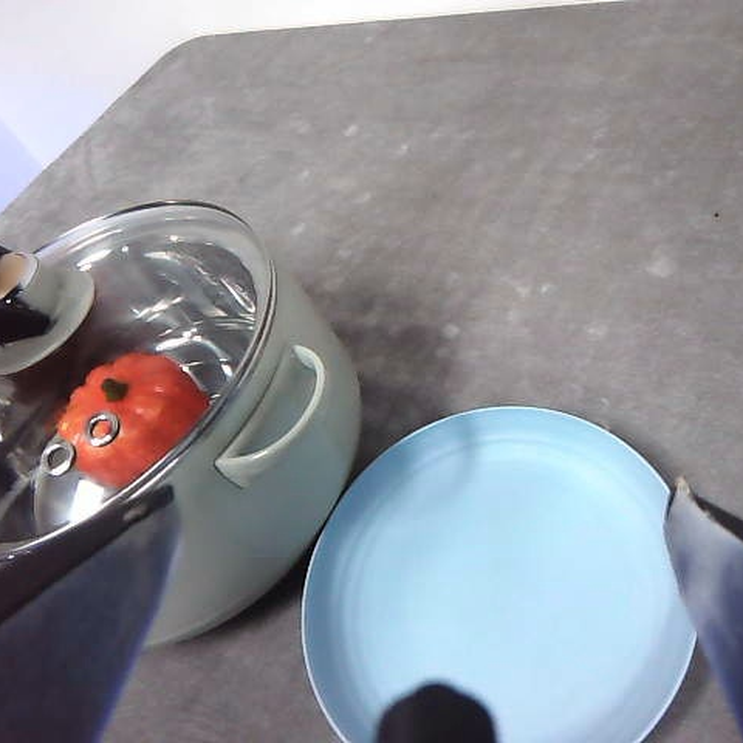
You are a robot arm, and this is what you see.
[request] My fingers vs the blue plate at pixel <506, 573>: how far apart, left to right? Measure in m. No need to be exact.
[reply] Should be 0.04 m to the right.
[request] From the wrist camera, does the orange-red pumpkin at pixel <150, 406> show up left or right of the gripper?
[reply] The orange-red pumpkin at pixel <150, 406>? left.
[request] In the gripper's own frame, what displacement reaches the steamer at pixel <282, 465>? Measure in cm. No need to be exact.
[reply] The hand-frame displacement from the fingertips to the steamer at pixel <282, 465> is 7 cm to the left, 10 cm down and 19 cm forward.
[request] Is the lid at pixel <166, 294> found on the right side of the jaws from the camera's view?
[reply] Nope.
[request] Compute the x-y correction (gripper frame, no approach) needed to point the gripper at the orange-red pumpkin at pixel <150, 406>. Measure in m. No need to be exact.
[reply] Shift 0.15 m to the left and 0.09 m down.
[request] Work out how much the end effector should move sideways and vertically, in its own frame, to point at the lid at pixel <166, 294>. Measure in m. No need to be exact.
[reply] The in-plane displacement from the gripper axis to the lid at pixel <166, 294> amounts to 0.17 m to the left and 0.05 m down.
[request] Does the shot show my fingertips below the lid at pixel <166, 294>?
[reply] Yep.
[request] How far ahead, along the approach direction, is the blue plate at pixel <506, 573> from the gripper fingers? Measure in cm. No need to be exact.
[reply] About 19 cm along the axis.
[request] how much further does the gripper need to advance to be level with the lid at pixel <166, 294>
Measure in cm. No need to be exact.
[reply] Looks like 34 cm.
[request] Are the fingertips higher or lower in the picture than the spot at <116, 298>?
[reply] In the picture, the fingertips appear lower than the spot at <116, 298>.
